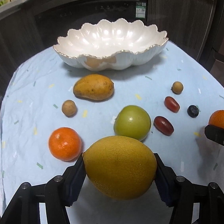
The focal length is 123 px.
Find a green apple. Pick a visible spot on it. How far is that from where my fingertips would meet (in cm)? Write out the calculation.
Where the fingertips would meet: pixel (118, 156), depth ≈ 13.1 cm
Green apple: pixel (132, 122), depth ≈ 13.8 cm
Forward = object depth − fingertip depth = 13.8 − 13.1 = 0.7 cm
Right of the fingertips ≈ 1.5 cm
Down from the fingertips ≈ -3.7 cm
Straight-line distance = √(forward² + right² + down²) = √(0.7² + 1.5² + (-3.7)²) = 4.1 cm
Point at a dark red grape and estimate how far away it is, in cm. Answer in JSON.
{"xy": [163, 125], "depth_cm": 16.4}
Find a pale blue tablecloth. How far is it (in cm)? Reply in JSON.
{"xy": [27, 108], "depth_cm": 20.7}
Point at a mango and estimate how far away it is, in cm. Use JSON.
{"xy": [94, 87], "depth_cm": 18.5}
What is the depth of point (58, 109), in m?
0.203
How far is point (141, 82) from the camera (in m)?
0.228
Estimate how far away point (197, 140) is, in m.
0.162
